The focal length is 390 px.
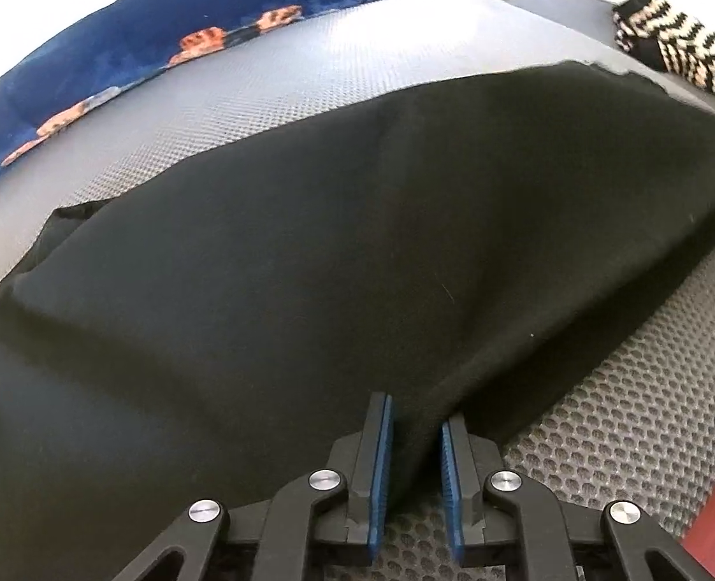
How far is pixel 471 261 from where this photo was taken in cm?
15.8

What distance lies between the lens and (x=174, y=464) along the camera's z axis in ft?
0.422

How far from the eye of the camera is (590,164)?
177mm

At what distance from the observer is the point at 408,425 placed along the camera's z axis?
12.2 centimetres

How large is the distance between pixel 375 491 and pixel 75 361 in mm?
159

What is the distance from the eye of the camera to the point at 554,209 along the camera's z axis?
168 millimetres

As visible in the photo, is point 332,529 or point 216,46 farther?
point 216,46

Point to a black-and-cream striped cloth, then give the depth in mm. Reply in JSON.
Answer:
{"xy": [682, 41], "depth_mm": 432}

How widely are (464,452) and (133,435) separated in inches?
5.06

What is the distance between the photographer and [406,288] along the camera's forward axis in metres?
0.156

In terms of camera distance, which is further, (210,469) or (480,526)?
(210,469)

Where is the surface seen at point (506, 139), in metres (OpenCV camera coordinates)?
(0.077, -0.081, 0.189)

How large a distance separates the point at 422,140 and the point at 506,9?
44.7cm

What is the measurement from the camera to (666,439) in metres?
0.116

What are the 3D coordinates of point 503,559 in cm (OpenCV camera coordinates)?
(2.7, 5.2, 6.0)

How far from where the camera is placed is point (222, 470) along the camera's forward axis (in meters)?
0.126

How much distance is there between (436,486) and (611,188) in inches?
6.62

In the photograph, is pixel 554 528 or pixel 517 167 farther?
pixel 517 167

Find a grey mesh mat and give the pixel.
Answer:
(634, 413)
